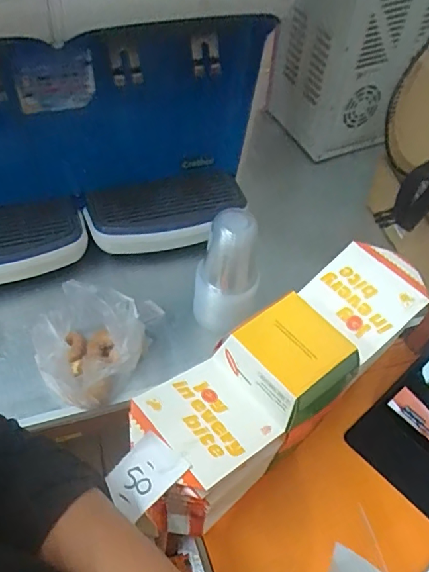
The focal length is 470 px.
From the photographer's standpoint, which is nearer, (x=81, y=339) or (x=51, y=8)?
(x=51, y=8)

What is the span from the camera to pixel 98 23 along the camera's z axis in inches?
21.58

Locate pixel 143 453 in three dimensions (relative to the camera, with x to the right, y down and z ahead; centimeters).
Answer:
(-6.1, 14.6, 38.8)

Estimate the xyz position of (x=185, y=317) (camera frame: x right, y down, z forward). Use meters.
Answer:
(-0.048, 0.054, 0.757)

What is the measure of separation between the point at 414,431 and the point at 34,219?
646 mm

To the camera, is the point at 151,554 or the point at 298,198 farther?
the point at 298,198

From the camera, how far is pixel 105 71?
2.138 feet

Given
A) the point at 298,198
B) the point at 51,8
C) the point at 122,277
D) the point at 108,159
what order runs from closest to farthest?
the point at 51,8 → the point at 122,277 → the point at 108,159 → the point at 298,198

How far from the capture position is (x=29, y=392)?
2.046ft

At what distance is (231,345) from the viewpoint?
0.461 meters

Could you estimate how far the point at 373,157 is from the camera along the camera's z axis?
0.974 meters

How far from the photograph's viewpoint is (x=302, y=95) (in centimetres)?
106.2

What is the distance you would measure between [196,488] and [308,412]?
134 mm

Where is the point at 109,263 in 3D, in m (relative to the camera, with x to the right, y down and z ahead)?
(-0.174, -0.032, 0.784)

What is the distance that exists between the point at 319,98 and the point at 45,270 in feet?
1.986

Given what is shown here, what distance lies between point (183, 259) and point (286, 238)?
0.932ft

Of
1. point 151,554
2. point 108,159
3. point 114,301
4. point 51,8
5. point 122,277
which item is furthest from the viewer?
point 108,159

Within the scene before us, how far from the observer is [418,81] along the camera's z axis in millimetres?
702

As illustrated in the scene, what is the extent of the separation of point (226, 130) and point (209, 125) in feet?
0.096

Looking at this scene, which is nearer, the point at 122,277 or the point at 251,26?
the point at 251,26

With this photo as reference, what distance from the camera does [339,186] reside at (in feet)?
3.247

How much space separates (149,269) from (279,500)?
0.425 metres

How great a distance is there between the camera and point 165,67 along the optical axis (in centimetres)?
67.6
